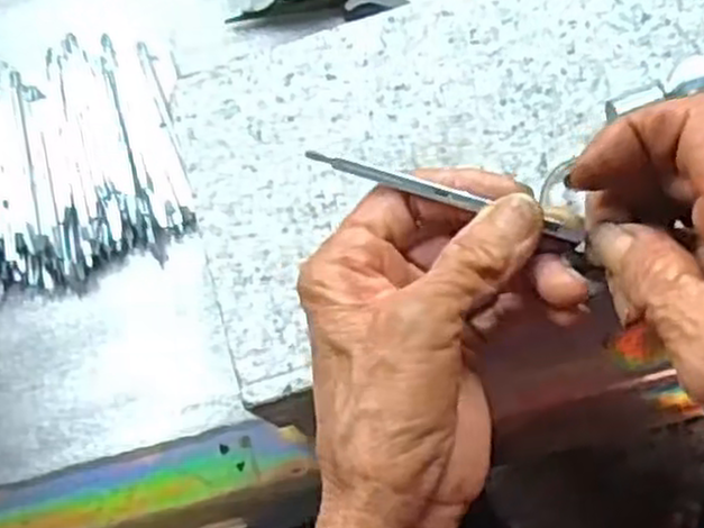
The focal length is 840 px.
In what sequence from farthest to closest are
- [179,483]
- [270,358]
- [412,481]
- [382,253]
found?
[179,483], [270,358], [382,253], [412,481]

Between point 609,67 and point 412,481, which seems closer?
point 412,481

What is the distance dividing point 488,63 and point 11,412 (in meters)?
0.267

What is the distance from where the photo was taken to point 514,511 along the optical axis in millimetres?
859

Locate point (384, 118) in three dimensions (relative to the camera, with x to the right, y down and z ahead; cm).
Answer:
(1.3, -5.8, 33.7)

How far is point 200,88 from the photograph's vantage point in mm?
351

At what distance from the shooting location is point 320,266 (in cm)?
25.8

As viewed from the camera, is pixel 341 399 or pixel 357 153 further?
pixel 357 153

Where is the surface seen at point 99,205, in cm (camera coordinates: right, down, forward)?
(-11.9, -2.8, 41.4)

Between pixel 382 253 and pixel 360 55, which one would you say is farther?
pixel 360 55

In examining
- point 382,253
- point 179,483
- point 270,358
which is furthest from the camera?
point 179,483

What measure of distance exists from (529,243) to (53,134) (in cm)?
27.1

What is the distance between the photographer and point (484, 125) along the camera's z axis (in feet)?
1.083

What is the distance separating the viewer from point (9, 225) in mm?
413

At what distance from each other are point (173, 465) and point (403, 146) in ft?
0.608

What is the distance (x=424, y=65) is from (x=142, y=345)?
0.186 m

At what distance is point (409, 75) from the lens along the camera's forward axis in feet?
1.118

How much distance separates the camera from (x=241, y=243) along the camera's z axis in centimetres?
33.0

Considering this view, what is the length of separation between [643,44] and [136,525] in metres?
0.314

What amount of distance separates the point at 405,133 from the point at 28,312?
0.680 ft

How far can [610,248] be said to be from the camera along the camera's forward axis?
247 millimetres

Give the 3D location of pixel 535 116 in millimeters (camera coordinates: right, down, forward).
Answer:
(73, -59, 328)

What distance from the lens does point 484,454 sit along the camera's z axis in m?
0.251
